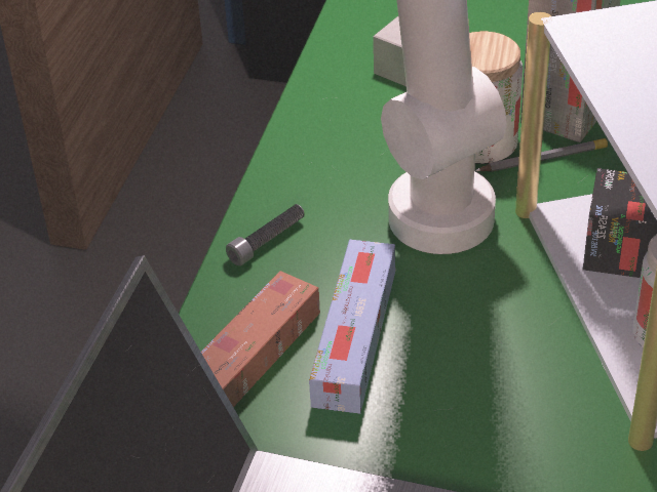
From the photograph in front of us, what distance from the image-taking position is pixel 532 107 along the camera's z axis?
1321 millimetres

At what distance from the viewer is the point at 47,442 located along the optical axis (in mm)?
949

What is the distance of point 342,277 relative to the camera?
1308 mm

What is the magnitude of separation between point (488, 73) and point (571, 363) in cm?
31.3

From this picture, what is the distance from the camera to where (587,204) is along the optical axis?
55.71 inches

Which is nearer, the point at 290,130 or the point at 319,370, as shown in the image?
the point at 319,370

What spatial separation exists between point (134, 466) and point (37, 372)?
132.7 cm

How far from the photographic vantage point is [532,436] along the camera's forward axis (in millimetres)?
1207

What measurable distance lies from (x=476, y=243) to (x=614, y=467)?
0.292 meters

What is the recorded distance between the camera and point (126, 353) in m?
1.039

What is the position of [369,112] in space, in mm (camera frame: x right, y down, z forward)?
(45, -148, 1555)

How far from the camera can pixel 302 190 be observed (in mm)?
1460

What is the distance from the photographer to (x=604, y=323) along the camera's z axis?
1.291m

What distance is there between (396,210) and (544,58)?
0.691 feet

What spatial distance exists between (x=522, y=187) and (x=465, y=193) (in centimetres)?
6.5

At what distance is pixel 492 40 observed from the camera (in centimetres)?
143.7

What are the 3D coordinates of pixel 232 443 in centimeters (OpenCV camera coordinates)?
(-7.8, 16.2, 115.7)

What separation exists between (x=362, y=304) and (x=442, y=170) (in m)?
0.156

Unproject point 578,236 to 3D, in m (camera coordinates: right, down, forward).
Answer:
(0.245, -0.010, 1.380)
